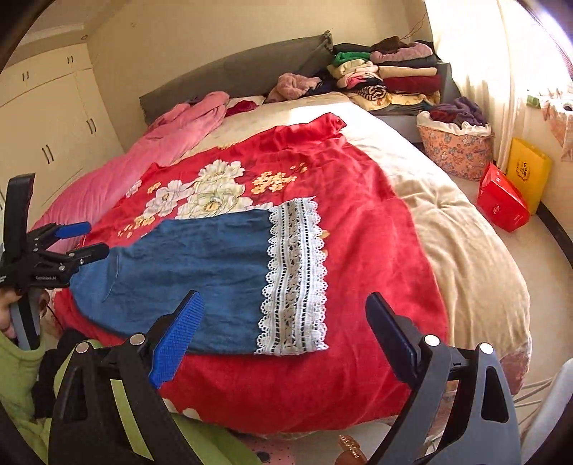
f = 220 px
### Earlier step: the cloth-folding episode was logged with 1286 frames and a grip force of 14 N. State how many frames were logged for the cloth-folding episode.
1286 frames

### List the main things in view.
In view are a bed, a red floral blanket, a navy garment with white lace trim, a pink cover, stacked clothes, a floral basket, a red box, a yellow container, pale cupboards and black-and-blue grippers.

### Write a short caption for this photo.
Gripper arms reach towards fabric laid out on a bed in a bright bedroom.

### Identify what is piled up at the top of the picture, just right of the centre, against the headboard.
It is a stack of folded clothes and fabrics in many colours.

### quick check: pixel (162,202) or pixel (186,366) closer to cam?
pixel (186,366)

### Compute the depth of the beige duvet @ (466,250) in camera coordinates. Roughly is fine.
208 mm

